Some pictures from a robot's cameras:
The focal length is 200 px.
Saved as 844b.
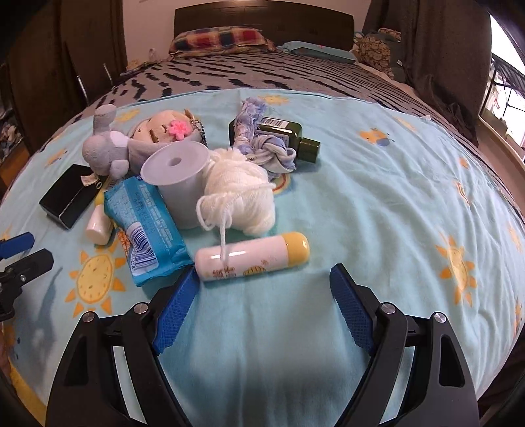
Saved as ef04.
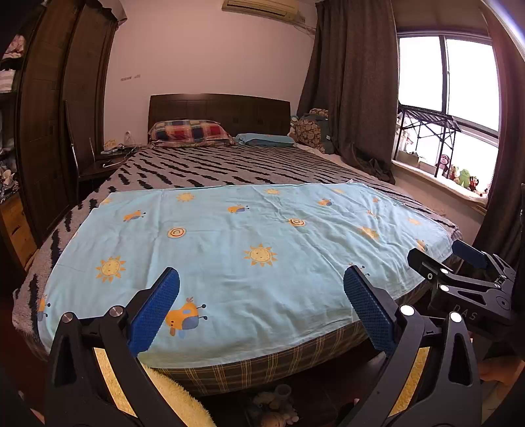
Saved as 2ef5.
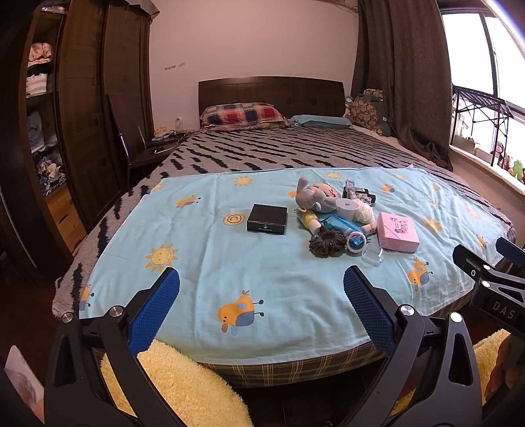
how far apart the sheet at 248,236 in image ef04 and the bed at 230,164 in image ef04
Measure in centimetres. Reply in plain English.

Just about 66.6 cm.

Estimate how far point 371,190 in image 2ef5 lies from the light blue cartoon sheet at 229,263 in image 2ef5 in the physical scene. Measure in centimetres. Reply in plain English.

It's about 43.7 cm.

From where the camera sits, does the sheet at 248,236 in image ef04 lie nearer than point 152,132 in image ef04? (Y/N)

Y.

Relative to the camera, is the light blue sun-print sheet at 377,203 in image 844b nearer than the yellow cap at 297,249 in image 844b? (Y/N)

N.

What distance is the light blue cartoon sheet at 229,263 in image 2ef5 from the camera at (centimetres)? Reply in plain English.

I'd say 30.7 cm.

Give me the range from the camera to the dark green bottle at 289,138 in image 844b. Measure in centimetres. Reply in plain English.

Approximately 15.5 cm.

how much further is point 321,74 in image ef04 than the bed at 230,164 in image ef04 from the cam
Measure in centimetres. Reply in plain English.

Point 321,74 in image ef04 sits 73.3 cm further back.

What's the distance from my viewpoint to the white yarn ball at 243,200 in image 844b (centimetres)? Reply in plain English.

Looks like 11.1 cm.

